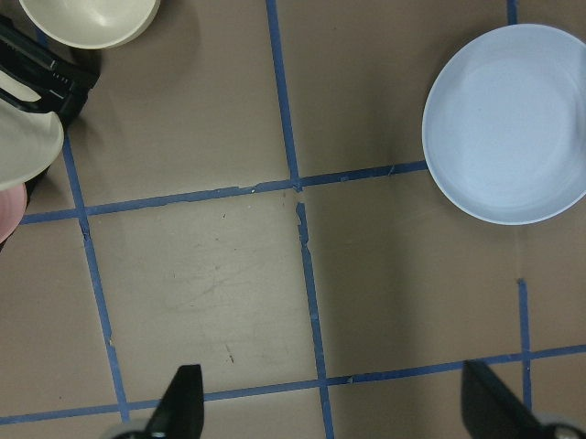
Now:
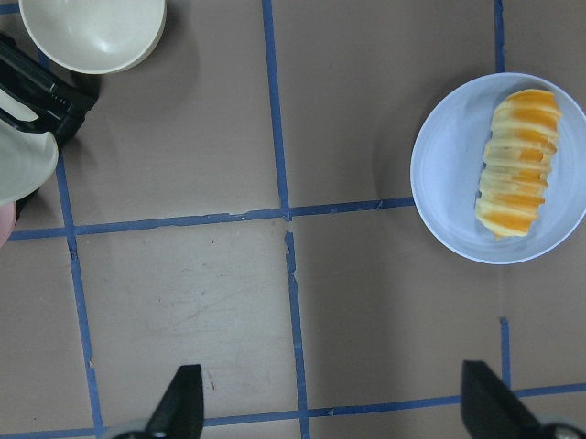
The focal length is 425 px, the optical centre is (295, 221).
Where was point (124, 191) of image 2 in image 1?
[132, 169]
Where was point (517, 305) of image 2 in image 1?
[535, 265]
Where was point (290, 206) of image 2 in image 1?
[300, 176]
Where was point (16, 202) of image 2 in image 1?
[26, 184]
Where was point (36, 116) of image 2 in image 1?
[38, 96]
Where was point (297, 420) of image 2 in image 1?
[316, 389]
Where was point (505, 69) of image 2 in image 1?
[518, 20]
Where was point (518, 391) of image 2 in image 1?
[537, 352]
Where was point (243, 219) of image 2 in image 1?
[253, 191]
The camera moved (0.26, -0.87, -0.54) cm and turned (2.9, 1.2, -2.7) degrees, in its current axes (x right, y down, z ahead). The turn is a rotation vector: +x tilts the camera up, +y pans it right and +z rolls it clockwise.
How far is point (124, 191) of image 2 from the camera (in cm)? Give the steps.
Match in image 1: (132, 169)
Lens distortion: small
Without the rotation = (132, 169) rotated by (-2.9, -1.2, 2.7) degrees = (125, 183)
Parallax in y = 183 - 191 = -8 px, too small to triangulate
Depth ≈ 46.8 cm
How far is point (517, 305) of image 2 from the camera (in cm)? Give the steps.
Match in image 1: (535, 265)
Lens distortion: small
Without the rotation = (535, 265) rotated by (-2.9, -1.2, 2.7) degrees = (522, 297)
Parallax in y = 297 - 305 = -8 px, too small to triangulate
Depth ≈ 49.0 cm
